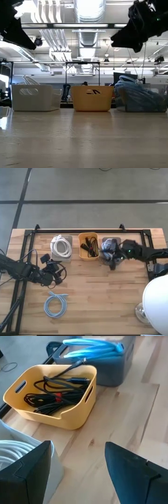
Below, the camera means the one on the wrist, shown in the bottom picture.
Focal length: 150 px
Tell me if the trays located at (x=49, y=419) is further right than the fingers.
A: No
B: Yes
A
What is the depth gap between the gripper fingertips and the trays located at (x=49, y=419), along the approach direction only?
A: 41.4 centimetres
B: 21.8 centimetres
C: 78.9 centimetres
B
